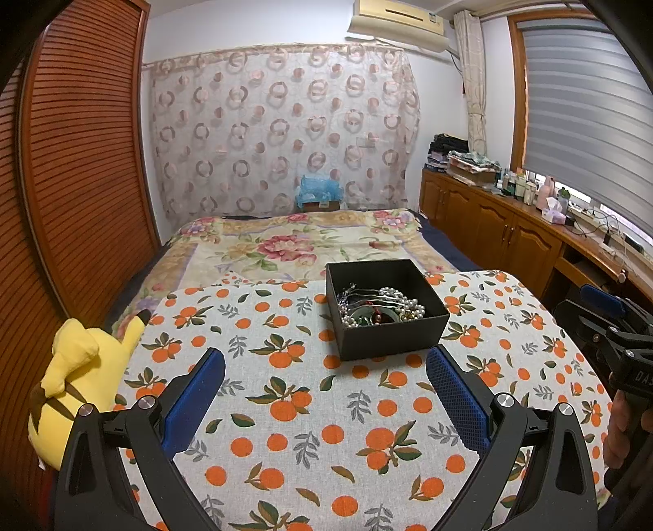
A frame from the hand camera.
Please report the distance between the lens and the spot at x=172, y=165. A rough figure will do.
Answer: 1.7 m
In terms of depth, which comes first from the camera: the spot at x=327, y=142 or the spot at x=353, y=368?
Answer: The spot at x=353, y=368
Estimate how far from the lens the spot at x=532, y=204 is. A rough figure will do.
Answer: 1.2 m
